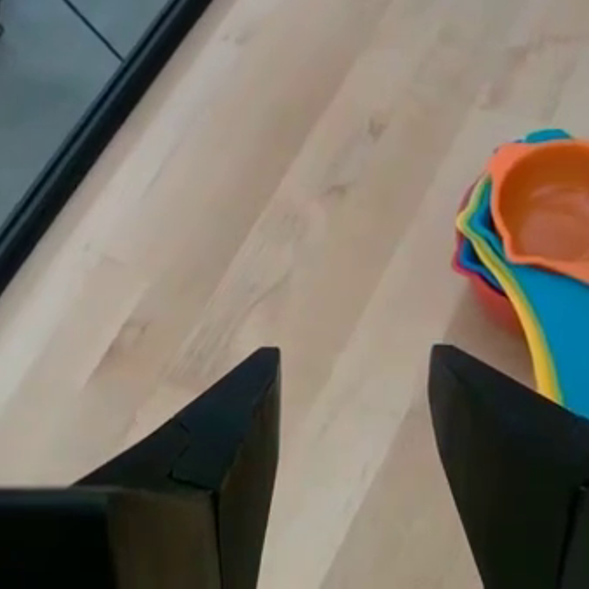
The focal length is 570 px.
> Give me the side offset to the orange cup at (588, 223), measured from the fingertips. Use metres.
I'd say 0.110 metres to the right.
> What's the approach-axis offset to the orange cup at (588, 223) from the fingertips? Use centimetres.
It's 13.9 centimetres.
